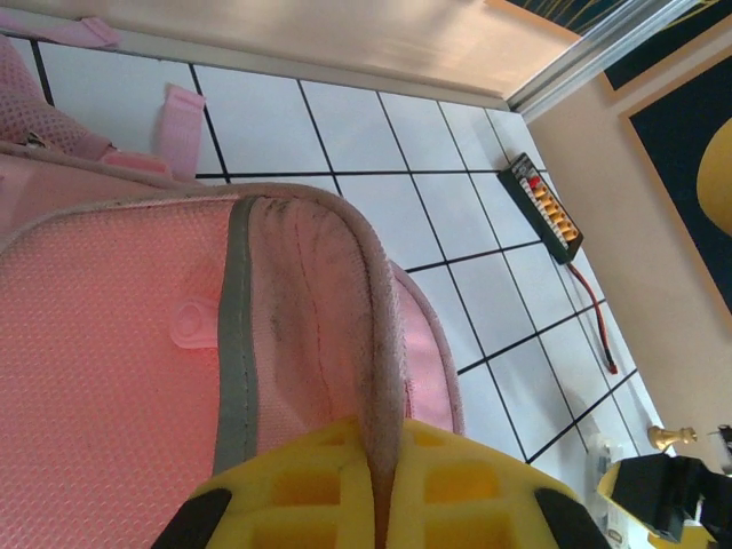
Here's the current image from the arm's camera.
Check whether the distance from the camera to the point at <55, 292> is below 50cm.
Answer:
Yes
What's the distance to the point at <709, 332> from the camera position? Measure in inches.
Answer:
23.2
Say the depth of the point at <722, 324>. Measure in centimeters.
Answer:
58.0
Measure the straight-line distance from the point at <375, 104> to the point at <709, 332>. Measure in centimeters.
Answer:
52.4
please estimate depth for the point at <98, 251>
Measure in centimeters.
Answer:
19.8
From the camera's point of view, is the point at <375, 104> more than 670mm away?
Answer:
No
